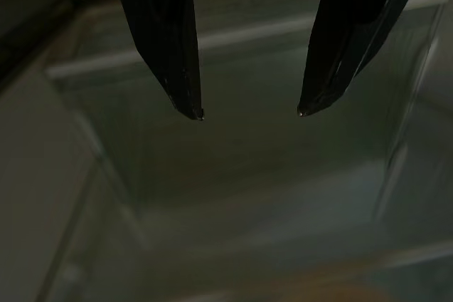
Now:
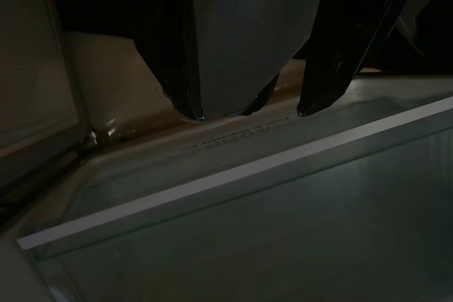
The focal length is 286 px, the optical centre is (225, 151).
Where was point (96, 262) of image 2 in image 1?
[106, 99]
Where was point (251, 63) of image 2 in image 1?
moved
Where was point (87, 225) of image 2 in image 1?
[100, 66]
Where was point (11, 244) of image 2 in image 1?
[39, 73]
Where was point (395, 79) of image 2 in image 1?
out of view
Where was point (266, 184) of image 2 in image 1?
[249, 52]
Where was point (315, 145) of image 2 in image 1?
[295, 24]
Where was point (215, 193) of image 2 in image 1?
[206, 53]
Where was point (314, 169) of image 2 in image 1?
[291, 46]
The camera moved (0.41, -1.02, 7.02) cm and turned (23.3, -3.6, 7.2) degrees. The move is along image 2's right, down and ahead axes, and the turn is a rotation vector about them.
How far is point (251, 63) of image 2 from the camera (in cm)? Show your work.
Match in image 1: it moved, so can't triangulate
Depth ≈ 8.9 cm
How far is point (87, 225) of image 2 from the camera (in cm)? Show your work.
Match in image 1: (100, 66)
Lens distortion: small
Without the rotation = (100, 66) rotated by (-23.3, 3.6, -7.2) degrees = (122, 200)
Parallax in x = 122 - 87 = 35 px
Pixels from centre = 122 - 225 = -103 px
Depth = (focal length · move right - pixels from centre · move ahead) / parallax = (286 · 0.41 - (-103) · 7.02) / 35 = (117.26 - (-723.06)) / 35 = 840.32 / 35 = 24.0 cm
